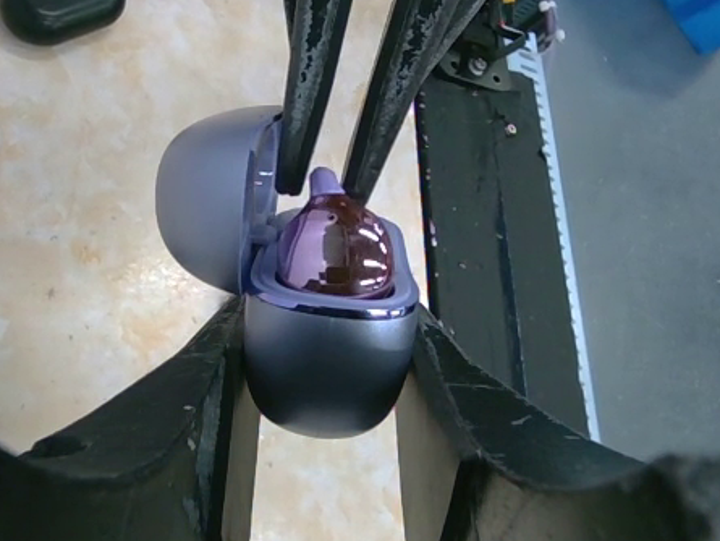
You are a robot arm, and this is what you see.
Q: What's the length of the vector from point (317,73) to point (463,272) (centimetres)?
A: 36.0 centimetres.
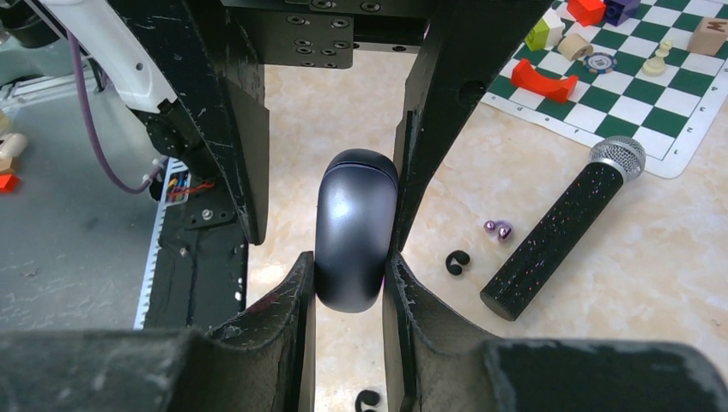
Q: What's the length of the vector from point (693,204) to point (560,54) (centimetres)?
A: 25.9 centimetres.
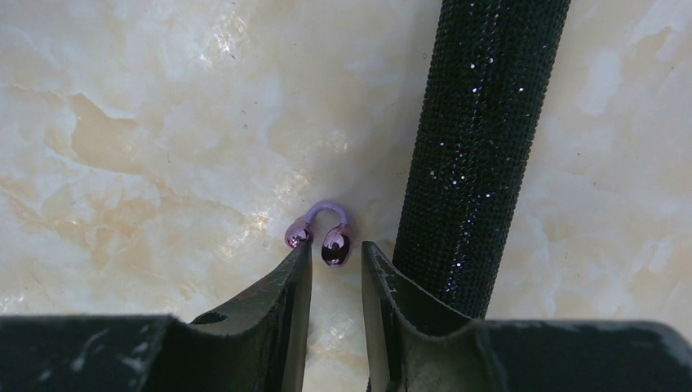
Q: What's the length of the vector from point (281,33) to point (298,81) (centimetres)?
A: 2.0 centimetres.
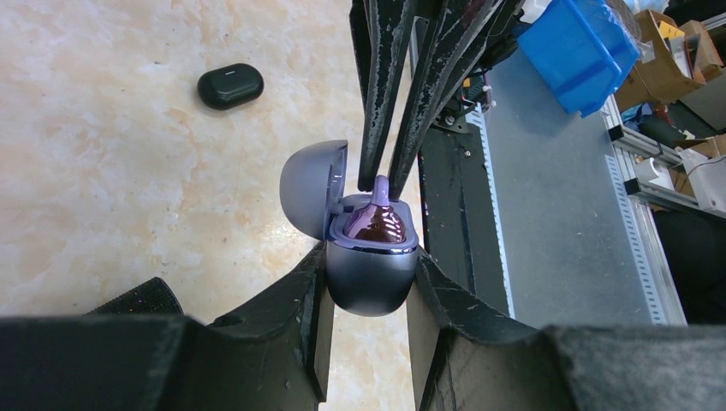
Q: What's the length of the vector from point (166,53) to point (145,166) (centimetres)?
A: 12.2 centimetres.
